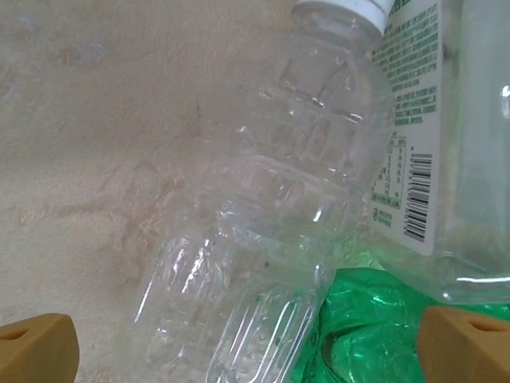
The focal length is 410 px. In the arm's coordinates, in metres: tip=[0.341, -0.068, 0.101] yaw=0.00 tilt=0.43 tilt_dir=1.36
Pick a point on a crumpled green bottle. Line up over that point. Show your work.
Crumpled green bottle: pixel (370, 347)
Spot straight below the gripper: (224, 250)
Gap right in the picture ≈ 0.046 m
Gap up in the picture ≈ -0.023 m
Picture right, in the arm's axes = (cos(yaw), sin(yaw)) = (cos(0.00), sin(0.00)) = (1.000, 0.000)
Picture up, in the arm's axes = (-sin(yaw), cos(yaw)) = (0.000, 1.000)
Move = gap right × picture right + gap up × picture up = 0.046 × (1.000, 0.000) + (-0.023) × (0.000, 1.000) = (0.046, -0.023) m
Target = tip + move = (0.341, -0.068) + (0.046, -0.023) = (0.387, -0.091) m
Distance to move = √(0.046² + (-0.023)²) = 0.051 m
Lined up already (within 0.02 m)? 0.051 ≥ 0.02, so no
